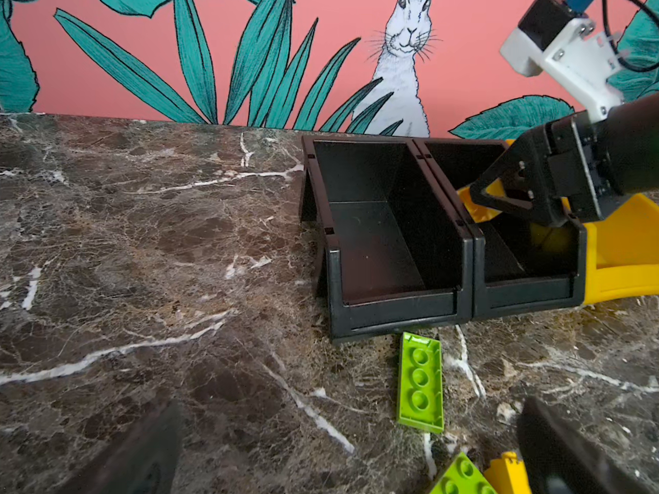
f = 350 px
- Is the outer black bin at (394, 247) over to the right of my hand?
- Yes.
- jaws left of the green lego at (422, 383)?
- Yes.
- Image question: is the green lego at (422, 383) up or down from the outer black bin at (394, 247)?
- Down.
